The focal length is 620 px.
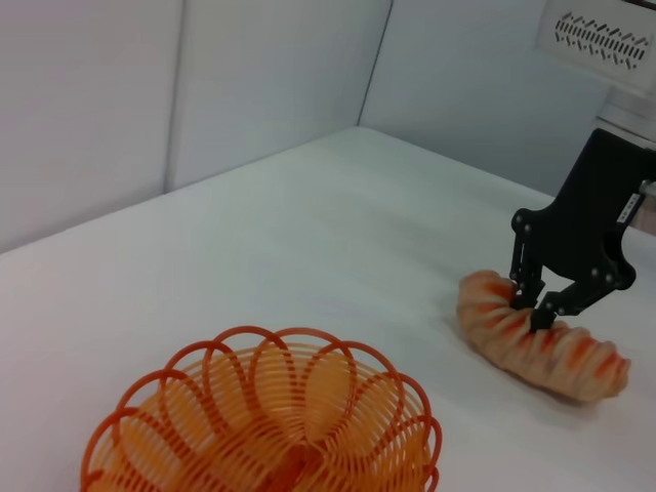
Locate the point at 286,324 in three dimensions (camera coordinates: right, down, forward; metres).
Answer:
(-0.023, 0.050, 0.413)

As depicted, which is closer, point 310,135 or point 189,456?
point 189,456

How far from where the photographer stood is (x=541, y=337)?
40.1 centimetres

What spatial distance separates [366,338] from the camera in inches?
16.59

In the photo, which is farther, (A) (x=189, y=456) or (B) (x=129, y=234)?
(B) (x=129, y=234)

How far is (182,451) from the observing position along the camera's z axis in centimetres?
28.4

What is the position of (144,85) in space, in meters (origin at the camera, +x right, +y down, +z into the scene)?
(-0.130, -0.120, 0.462)

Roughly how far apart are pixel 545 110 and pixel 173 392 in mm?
640

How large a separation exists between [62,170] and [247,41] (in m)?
0.21

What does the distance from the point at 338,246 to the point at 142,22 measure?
22.8cm

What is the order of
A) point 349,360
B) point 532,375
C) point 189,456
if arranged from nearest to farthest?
point 189,456 → point 349,360 → point 532,375

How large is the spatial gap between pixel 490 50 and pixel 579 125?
5.57 inches

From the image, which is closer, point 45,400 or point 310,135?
point 45,400

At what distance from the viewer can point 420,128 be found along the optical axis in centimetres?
84.6

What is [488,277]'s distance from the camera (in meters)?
0.44

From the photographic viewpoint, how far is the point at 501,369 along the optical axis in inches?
16.85

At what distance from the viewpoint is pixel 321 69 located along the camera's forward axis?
699 mm

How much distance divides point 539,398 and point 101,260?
1.004ft

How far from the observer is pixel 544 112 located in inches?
30.40

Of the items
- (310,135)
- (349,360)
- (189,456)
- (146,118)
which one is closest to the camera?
(189,456)

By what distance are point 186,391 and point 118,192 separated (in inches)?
9.76

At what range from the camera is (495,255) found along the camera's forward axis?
1.936ft

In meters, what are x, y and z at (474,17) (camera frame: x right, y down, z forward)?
(0.187, -0.283, 0.770)
